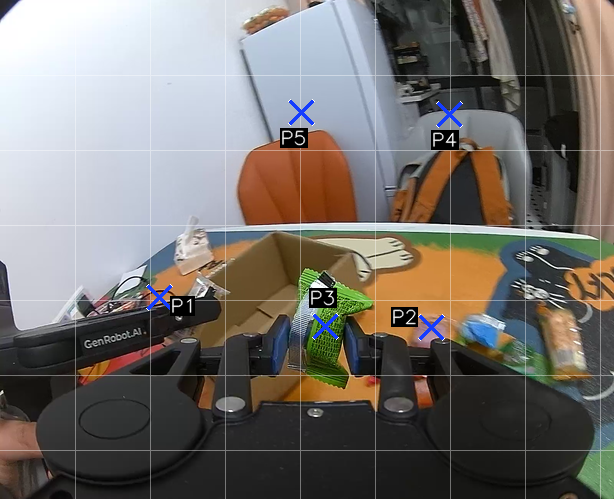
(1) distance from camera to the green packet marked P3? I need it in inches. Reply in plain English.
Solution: Looks like 4.9 inches.
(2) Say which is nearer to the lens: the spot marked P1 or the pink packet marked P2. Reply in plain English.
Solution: Should be the pink packet marked P2.
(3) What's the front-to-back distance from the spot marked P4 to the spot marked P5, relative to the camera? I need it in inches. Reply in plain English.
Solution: That's about 12.6 inches.
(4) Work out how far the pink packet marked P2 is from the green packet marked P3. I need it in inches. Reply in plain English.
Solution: The distance is about 8.6 inches.
